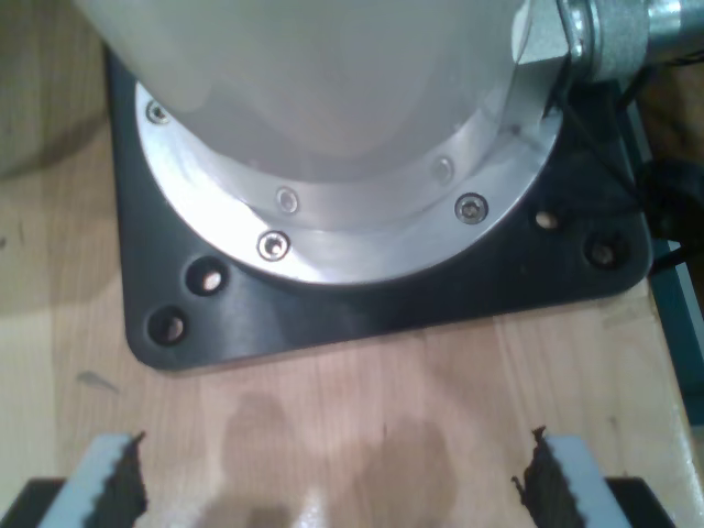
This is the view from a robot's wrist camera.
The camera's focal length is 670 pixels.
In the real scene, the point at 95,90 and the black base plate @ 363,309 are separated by 11 cm, point to point.
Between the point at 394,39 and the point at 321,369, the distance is 10 cm.
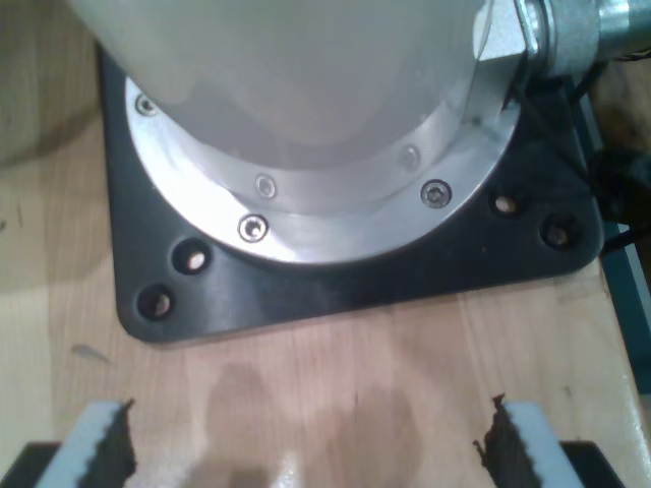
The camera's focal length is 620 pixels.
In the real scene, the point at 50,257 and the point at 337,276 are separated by 9 cm, point to point.
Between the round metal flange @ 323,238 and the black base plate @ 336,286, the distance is 2 cm.
